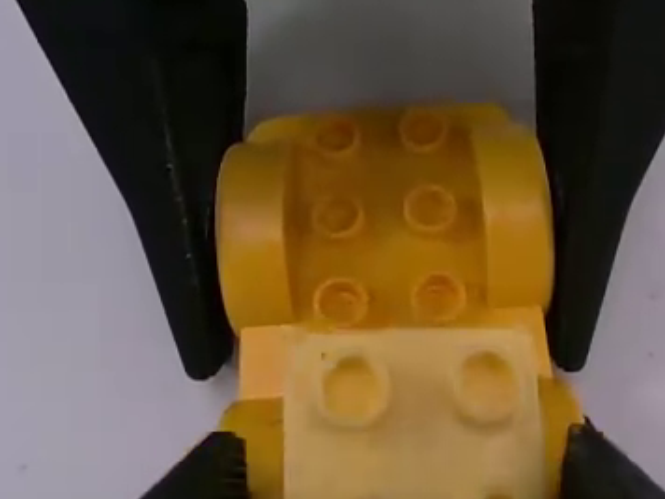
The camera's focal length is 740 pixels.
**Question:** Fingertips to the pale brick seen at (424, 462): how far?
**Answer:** About 1.2 cm

